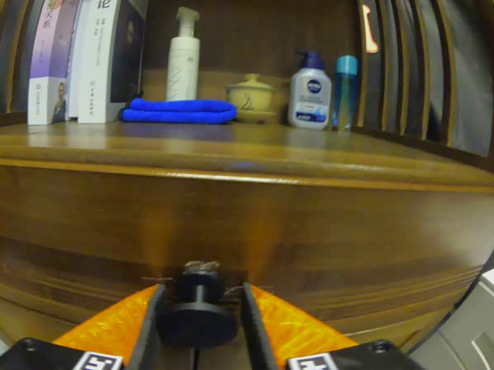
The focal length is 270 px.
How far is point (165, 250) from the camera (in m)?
0.137
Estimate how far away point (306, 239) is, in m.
0.134
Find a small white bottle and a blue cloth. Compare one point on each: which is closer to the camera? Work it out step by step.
Small white bottle: pixel (309, 83), depth ≈ 35.2 cm
Blue cloth: pixel (192, 111), depth ≈ 30.4 cm
Comparison: 30.4 < 35.2
Closer: blue cloth
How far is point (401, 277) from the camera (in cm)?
14.7
